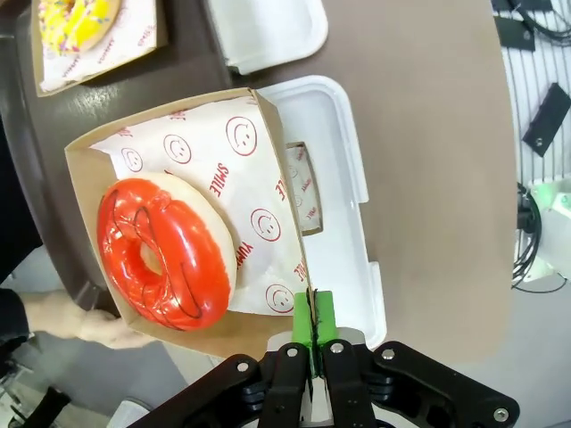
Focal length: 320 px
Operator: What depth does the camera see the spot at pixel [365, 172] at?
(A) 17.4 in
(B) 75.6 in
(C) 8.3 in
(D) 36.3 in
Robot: (A)
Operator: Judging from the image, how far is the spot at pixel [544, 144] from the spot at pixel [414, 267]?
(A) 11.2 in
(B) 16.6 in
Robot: (B)
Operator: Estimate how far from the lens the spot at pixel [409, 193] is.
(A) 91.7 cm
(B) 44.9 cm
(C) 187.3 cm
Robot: (B)
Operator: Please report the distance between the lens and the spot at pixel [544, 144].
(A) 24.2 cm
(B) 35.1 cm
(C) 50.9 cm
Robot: (C)
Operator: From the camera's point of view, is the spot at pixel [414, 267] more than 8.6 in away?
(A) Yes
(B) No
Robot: (A)
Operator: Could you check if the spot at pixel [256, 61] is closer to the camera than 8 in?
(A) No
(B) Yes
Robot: (A)
